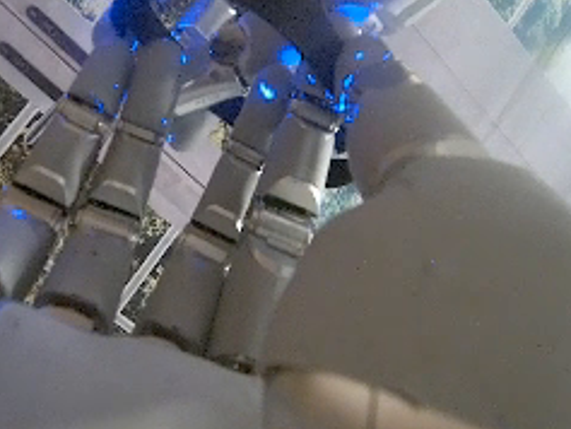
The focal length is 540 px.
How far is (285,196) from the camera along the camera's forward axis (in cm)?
12.5

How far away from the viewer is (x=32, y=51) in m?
0.54

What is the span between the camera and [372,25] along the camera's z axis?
15.0cm

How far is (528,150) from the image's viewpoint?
800 millimetres

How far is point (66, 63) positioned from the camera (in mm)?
553

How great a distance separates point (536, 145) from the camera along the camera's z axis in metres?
0.80

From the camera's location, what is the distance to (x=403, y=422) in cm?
5.3

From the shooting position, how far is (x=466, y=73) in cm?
74.9
